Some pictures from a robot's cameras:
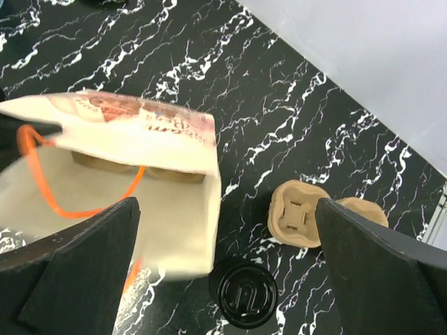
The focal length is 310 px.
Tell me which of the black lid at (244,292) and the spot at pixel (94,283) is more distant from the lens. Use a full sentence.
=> In this photo, of the black lid at (244,292) and the spot at pixel (94,283), the more distant one is the black lid at (244,292).
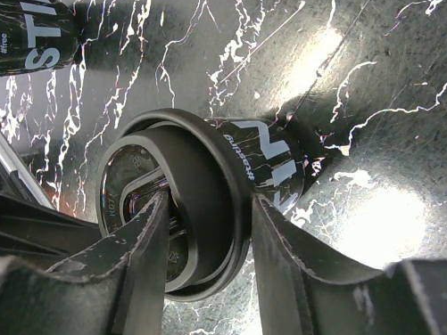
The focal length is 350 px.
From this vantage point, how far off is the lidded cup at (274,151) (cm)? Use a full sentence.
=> Looking through the camera, the lidded cup at (274,151) is about 18.4 centimeters away.
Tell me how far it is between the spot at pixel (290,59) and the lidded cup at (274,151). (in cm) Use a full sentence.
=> The vector from the spot at pixel (290,59) to the lidded cup at (274,151) has a length of 6.5 centimeters.
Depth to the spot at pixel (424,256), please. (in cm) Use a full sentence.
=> In this image, the depth of the spot at pixel (424,256) is roughly 19.1 centimeters.
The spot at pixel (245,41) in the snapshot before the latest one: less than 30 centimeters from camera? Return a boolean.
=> False
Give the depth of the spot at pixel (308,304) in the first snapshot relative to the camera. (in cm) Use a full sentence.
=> The distance between the lens and the spot at pixel (308,304) in the first snapshot is 54.6 centimeters.
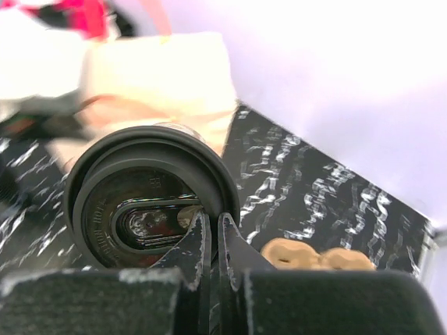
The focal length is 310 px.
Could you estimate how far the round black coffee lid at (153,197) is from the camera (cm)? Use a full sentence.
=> Seen from the camera, the round black coffee lid at (153,197) lies at a depth of 14.2 centimeters.
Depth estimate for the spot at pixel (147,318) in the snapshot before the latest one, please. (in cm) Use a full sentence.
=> The spot at pixel (147,318) in the snapshot before the latest one is at a depth of 8.9 centimeters.
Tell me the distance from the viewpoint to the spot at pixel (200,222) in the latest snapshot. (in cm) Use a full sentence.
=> The distance between the camera and the spot at pixel (200,222) in the latest snapshot comes out to 12.3 centimeters.
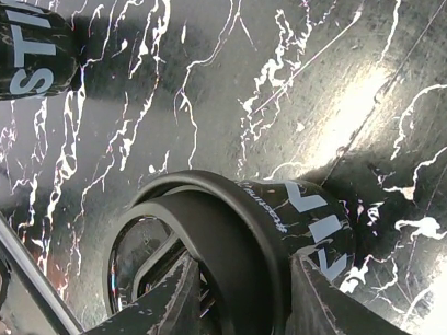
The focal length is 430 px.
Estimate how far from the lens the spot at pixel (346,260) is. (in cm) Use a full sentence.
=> Looking through the camera, the spot at pixel (346,260) is about 20.3 centimeters away.
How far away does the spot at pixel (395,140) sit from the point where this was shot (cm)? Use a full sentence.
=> From the lens, the spot at pixel (395,140) is about 20.0 centimeters away.
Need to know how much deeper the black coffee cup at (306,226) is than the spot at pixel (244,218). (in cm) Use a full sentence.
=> Compared with the spot at pixel (244,218), the black coffee cup at (306,226) is farther from the lens by 2.8 centimeters.
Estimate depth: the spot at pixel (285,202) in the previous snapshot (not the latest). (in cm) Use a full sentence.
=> Judging by eye, the spot at pixel (285,202) in the previous snapshot (not the latest) is 66.7 centimeters from the camera.
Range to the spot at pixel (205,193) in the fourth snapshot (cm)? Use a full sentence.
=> Judging by eye, the spot at pixel (205,193) in the fourth snapshot is 15.7 centimeters from the camera.
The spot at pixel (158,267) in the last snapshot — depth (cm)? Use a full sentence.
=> The distance between the lens and the spot at pixel (158,267) in the last snapshot is 15.5 centimeters.
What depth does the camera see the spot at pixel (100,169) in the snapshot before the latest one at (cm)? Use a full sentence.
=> Relative to the camera, the spot at pixel (100,169) in the snapshot before the latest one sits at a depth of 13.2 centimeters.
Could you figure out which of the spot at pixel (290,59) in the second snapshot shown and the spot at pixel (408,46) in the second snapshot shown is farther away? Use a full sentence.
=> Of the pair the spot at pixel (290,59) in the second snapshot shown and the spot at pixel (408,46) in the second snapshot shown, the one farther out is the spot at pixel (290,59) in the second snapshot shown.
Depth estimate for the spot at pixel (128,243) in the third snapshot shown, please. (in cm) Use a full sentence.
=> The distance between the lens and the spot at pixel (128,243) in the third snapshot shown is 14.7 centimeters.
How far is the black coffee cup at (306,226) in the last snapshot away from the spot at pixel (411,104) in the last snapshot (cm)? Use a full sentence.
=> The segment joining the black coffee cup at (306,226) in the last snapshot and the spot at pixel (411,104) in the last snapshot has a length of 7.8 centimeters.
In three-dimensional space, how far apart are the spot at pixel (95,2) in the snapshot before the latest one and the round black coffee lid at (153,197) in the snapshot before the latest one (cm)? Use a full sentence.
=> The actual distance between the spot at pixel (95,2) in the snapshot before the latest one and the round black coffee lid at (153,197) in the snapshot before the latest one is close to 76.0 centimeters.
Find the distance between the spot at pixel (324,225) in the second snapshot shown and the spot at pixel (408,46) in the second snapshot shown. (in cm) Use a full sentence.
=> The segment joining the spot at pixel (324,225) in the second snapshot shown and the spot at pixel (408,46) in the second snapshot shown has a length of 11.3 centimeters.
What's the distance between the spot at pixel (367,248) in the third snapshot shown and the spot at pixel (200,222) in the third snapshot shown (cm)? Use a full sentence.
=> In the real scene, the spot at pixel (367,248) in the third snapshot shown and the spot at pixel (200,222) in the third snapshot shown are separated by 64.0 centimeters, point to point.
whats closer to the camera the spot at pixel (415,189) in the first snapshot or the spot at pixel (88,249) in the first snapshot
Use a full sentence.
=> Of the two, the spot at pixel (415,189) in the first snapshot and the spot at pixel (88,249) in the first snapshot, the one nearest the camera is the spot at pixel (88,249) in the first snapshot.
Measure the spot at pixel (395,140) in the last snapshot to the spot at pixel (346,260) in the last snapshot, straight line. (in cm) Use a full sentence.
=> The direct distance between the spot at pixel (395,140) in the last snapshot and the spot at pixel (346,260) in the last snapshot works out to 6.2 centimeters.
